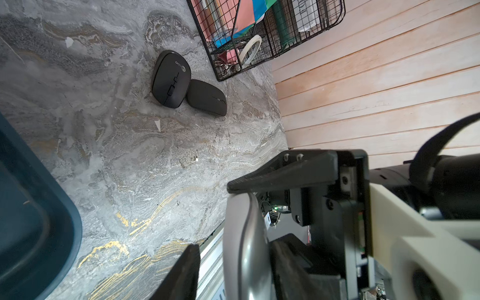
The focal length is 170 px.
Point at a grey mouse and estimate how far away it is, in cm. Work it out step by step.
Location: (172, 73)
Endpoints: (162, 104), (179, 54)
Size in pixels = √((179 - 162)² + (104 - 54)²) = 53 px
True size ≈ 8.8 cm
Depth = focal length · true size / size in pixels = 170 · 8.8 / 53 = 28.2 cm
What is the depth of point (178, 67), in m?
0.28
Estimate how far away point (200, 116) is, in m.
0.35
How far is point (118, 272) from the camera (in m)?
0.22
